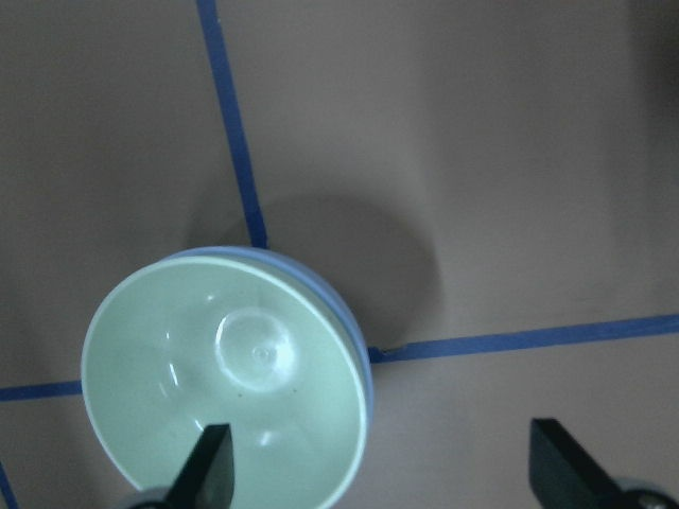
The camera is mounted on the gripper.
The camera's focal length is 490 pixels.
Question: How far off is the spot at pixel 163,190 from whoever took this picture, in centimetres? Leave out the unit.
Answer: 27.4

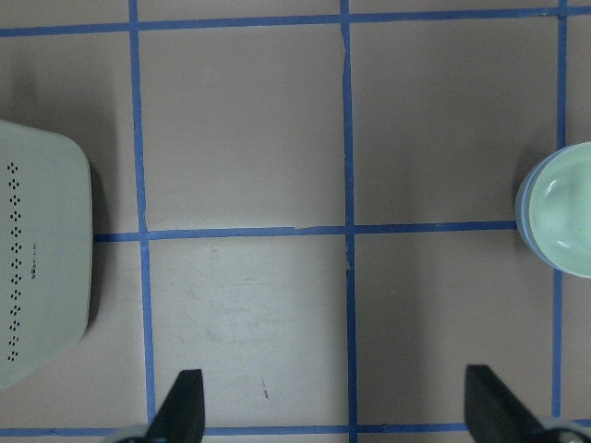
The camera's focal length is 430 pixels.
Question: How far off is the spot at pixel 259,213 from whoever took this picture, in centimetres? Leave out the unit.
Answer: 49.4

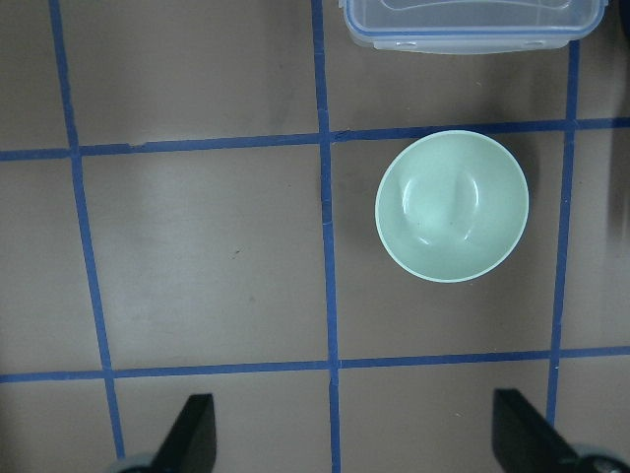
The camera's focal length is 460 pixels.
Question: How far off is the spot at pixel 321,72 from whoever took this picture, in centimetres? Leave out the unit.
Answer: 43.1

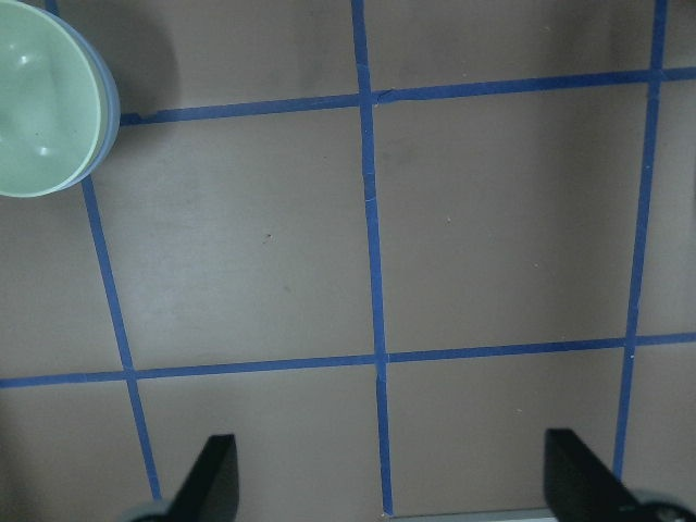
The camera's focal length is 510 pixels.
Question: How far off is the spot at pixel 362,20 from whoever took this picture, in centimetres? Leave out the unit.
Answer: 40.0

